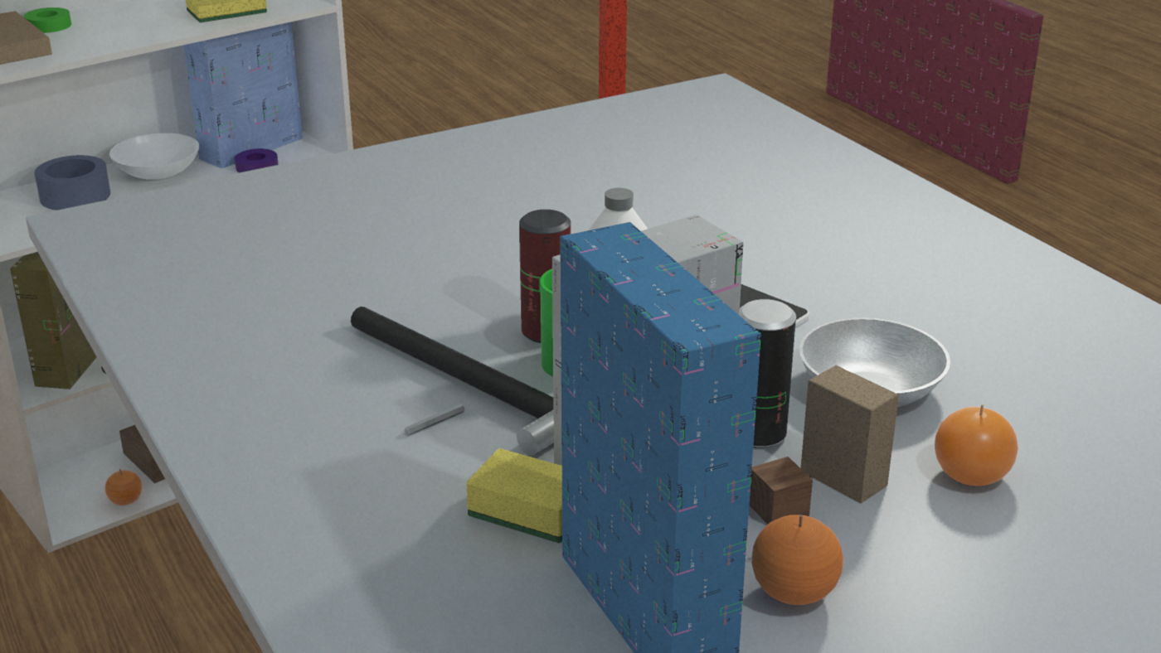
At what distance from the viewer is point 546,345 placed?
150.6 cm

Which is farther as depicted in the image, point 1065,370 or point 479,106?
point 479,106

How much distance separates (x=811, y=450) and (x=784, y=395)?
2.35 inches

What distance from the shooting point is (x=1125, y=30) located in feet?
15.689

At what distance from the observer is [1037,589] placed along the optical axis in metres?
1.226

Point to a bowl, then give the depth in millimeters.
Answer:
(878, 355), 1528 millimeters

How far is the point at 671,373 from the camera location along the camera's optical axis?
0.989 m

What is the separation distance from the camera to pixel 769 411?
54.34 inches

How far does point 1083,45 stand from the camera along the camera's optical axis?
4.656 m

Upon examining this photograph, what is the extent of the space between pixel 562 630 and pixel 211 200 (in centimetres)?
92.2

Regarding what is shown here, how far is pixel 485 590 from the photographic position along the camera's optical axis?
1225 mm

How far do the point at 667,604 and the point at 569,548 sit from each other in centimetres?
18.1

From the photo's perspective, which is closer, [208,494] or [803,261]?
[208,494]

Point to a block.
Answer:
(779, 490)

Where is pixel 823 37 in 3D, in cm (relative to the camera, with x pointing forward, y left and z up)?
(471.7, -76.2, 90.8)

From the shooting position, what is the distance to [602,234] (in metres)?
1.116

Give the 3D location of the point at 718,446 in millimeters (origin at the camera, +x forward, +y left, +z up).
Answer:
(1018, -94, -81)

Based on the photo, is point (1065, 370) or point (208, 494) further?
point (1065, 370)

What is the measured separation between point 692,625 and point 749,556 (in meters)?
0.188
